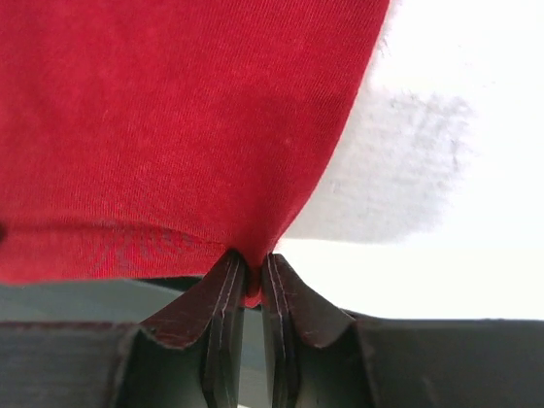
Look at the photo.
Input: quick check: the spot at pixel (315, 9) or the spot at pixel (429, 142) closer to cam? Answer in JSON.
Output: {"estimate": "spot at pixel (315, 9)"}
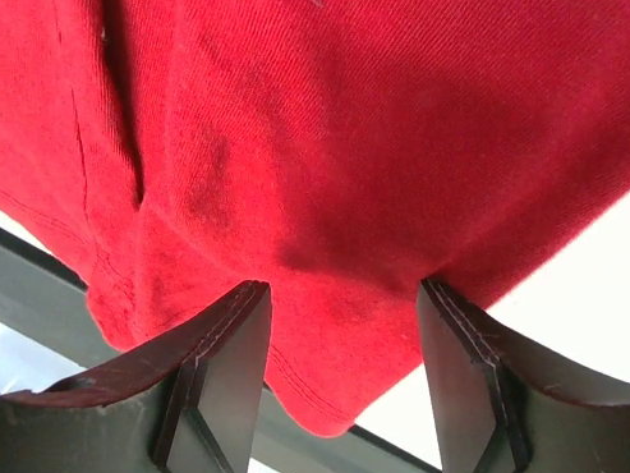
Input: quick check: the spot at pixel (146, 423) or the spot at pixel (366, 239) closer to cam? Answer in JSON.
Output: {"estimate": "spot at pixel (146, 423)"}
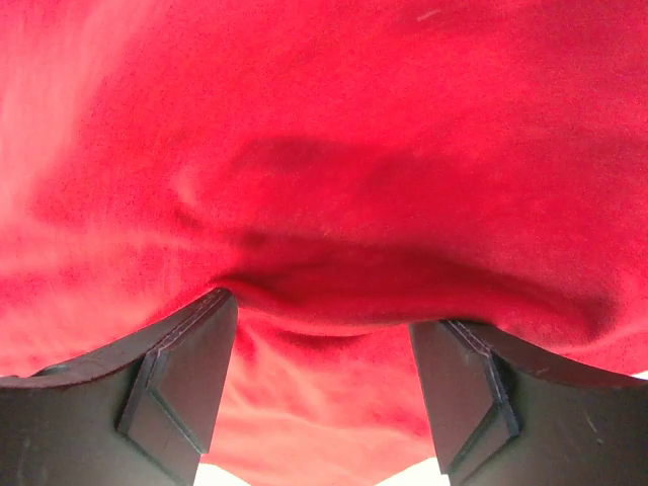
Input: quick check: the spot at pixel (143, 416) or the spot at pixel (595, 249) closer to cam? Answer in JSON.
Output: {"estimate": "spot at pixel (143, 416)"}
